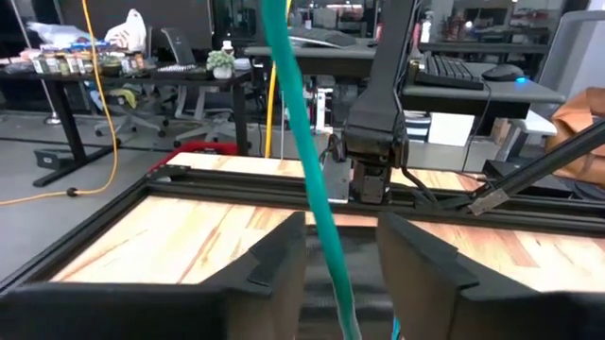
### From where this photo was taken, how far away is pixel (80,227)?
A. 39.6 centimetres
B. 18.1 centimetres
A. 39.6 centimetres

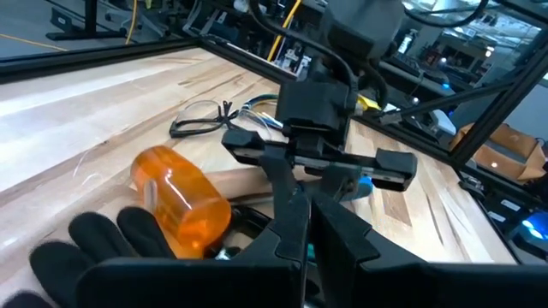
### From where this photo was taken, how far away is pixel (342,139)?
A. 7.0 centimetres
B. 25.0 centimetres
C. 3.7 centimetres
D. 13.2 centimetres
B. 25.0 centimetres

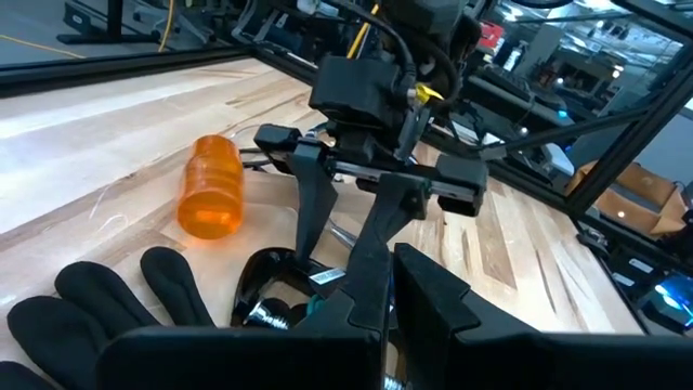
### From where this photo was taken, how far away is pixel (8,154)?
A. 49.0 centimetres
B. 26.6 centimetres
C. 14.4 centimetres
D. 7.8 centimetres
B. 26.6 centimetres

